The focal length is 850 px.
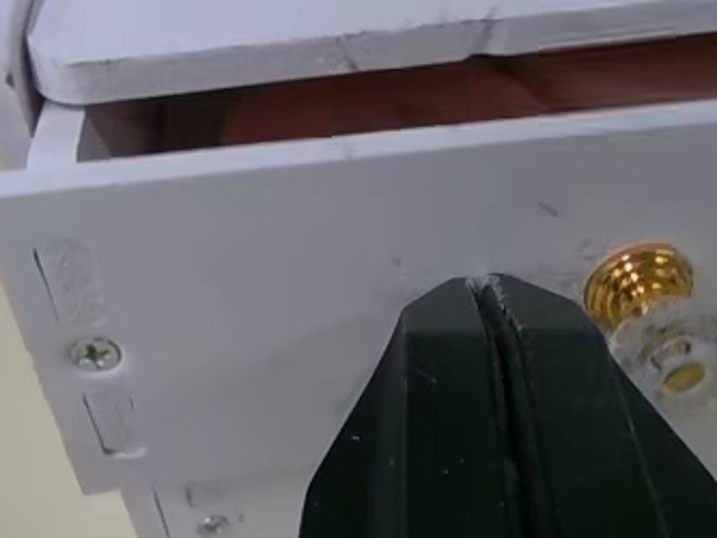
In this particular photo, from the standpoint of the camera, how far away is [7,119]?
10.1cm

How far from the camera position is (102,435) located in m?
0.113

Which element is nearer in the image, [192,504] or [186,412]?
[186,412]

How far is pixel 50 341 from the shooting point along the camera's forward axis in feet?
0.335

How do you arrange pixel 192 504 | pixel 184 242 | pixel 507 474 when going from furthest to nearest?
1. pixel 192 504
2. pixel 184 242
3. pixel 507 474

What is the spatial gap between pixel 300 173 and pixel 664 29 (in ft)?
0.178

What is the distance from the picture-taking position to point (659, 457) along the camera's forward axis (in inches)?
2.58

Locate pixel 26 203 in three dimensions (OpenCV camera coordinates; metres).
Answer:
(-0.036, -0.007, 0.093)

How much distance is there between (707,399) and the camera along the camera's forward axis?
4.73 inches

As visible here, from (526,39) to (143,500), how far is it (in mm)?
95

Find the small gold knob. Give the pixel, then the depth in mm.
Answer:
(640, 287), 103 mm

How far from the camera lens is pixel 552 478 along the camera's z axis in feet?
0.206

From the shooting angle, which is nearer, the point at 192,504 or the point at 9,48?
the point at 9,48

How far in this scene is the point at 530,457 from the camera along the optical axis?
0.065 m

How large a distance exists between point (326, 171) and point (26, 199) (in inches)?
1.27

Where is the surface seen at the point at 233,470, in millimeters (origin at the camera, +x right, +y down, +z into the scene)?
(-17, 28, 121)

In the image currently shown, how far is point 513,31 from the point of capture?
0.105 metres
